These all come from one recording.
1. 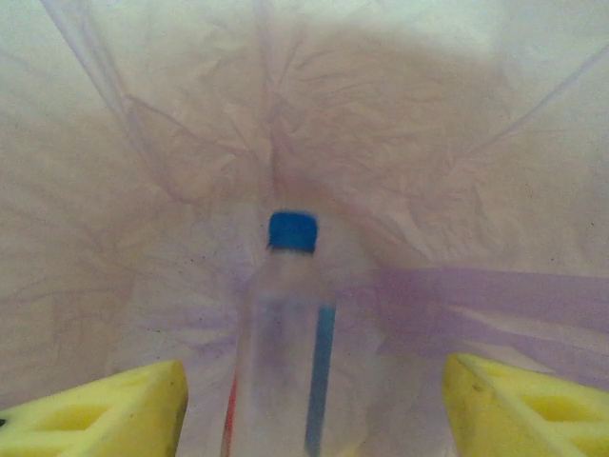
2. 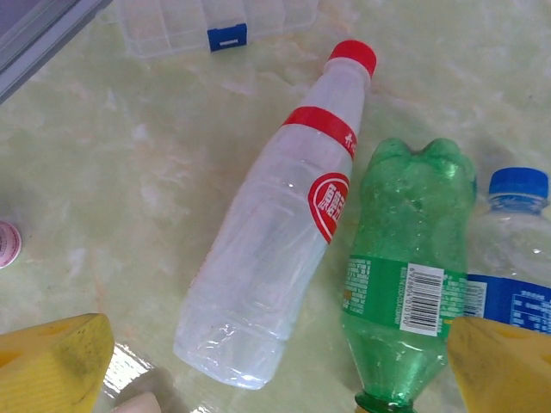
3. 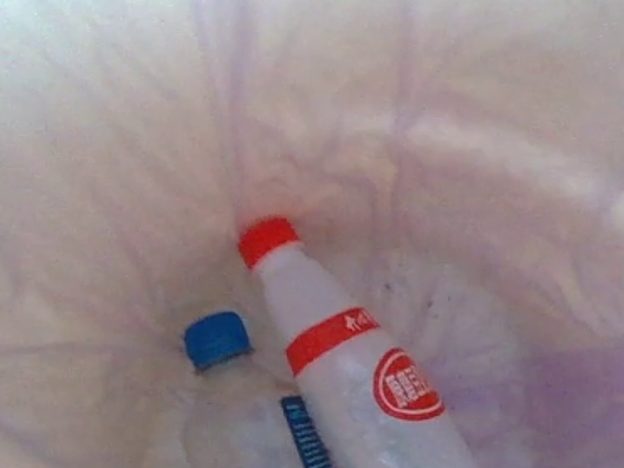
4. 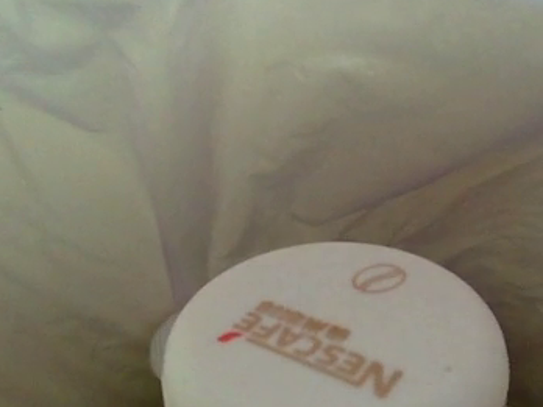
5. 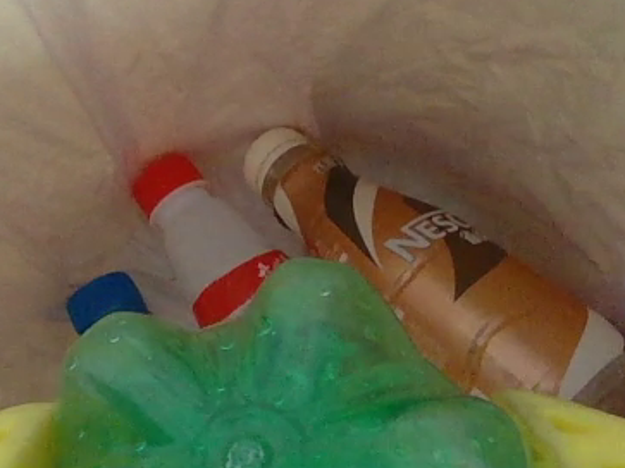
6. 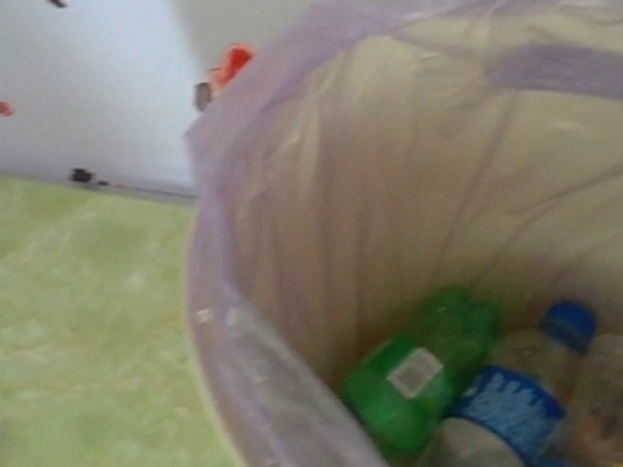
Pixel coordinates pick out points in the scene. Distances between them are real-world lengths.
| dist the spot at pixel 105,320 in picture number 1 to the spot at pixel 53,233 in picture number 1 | 80 millimeters. |
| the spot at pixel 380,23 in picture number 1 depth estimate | 107 millimeters. |
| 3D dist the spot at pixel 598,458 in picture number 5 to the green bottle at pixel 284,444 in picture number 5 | 33 millimeters. |
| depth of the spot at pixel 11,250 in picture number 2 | 191 millimeters. |
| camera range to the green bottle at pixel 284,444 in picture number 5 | 75 millimeters. |
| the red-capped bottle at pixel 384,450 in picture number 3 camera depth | 288 millimeters. |
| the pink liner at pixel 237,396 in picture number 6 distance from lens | 205 millimeters. |
